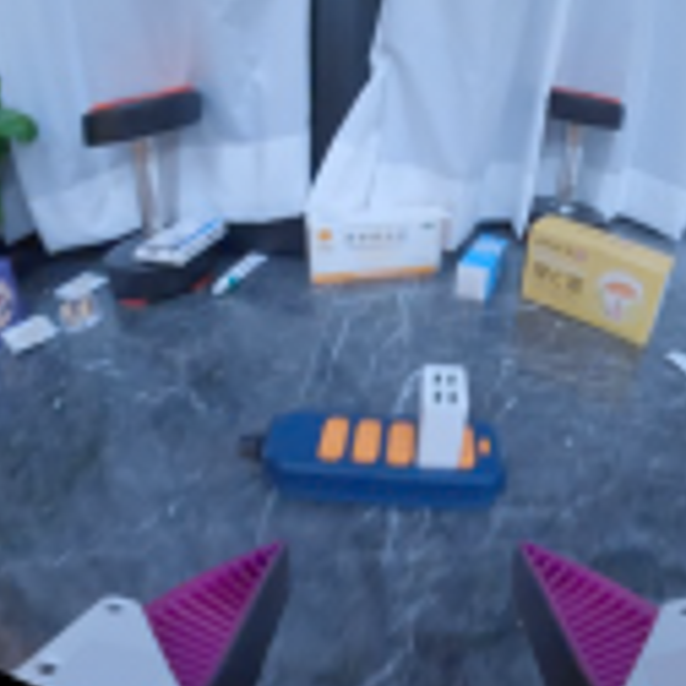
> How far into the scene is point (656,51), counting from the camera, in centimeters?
I'd say 63.6 cm.
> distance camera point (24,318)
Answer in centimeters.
Around 58.1 cm.
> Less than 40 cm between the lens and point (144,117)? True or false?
false
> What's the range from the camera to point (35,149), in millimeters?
Its depth is about 558 mm.
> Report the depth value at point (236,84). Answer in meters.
About 0.537 m from the camera.
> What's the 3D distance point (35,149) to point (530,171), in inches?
Close to 30.5 in.
